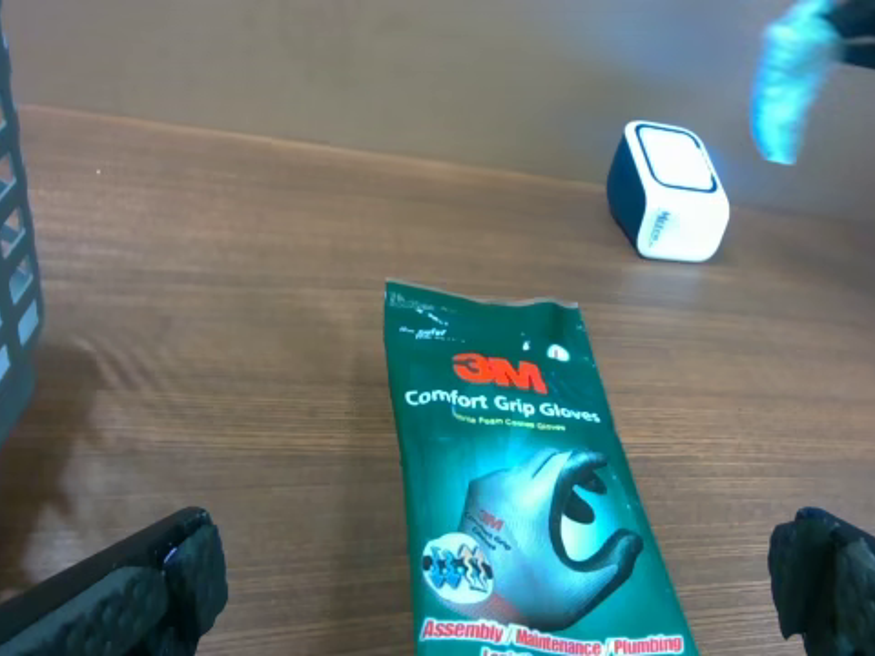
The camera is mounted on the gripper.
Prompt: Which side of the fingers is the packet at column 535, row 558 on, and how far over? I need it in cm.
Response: right 1.3 centimeters

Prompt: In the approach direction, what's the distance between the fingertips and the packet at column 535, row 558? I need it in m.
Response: 0.114 meters

